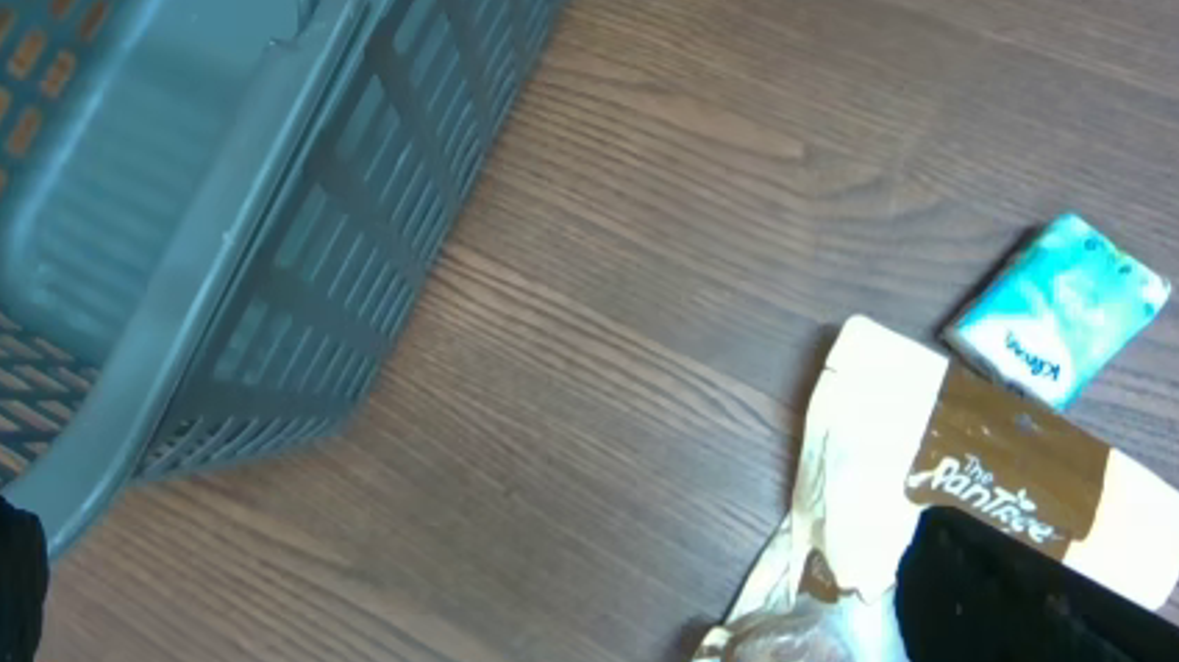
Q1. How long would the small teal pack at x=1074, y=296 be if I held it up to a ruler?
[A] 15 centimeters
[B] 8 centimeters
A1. [B] 8 centimeters

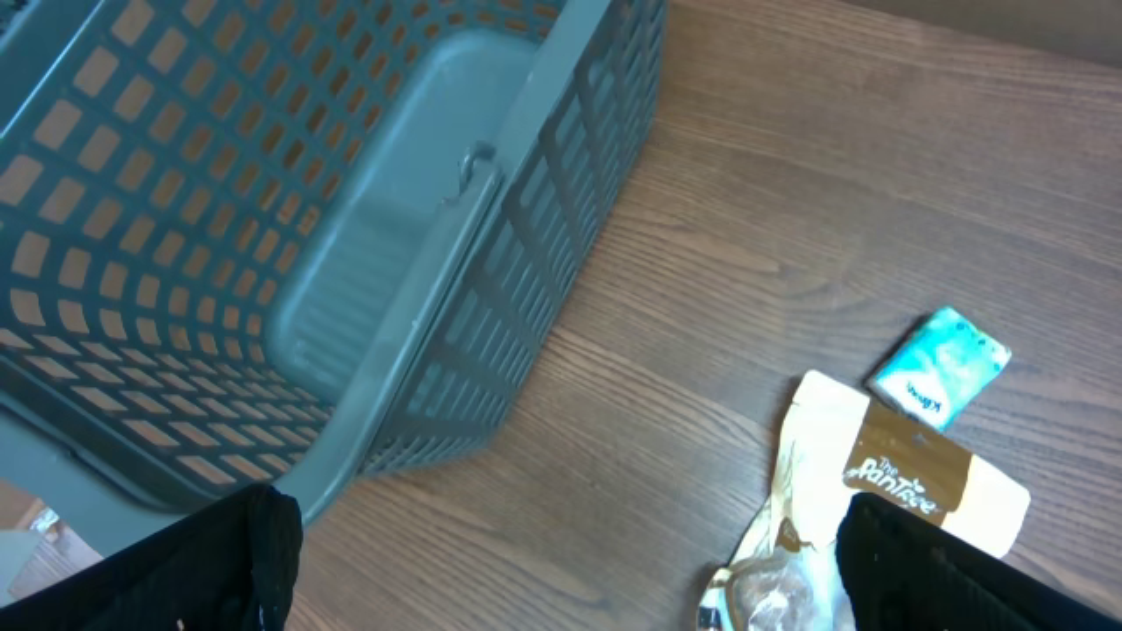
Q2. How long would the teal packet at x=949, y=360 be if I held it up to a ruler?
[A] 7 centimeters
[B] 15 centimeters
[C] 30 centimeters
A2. [A] 7 centimeters

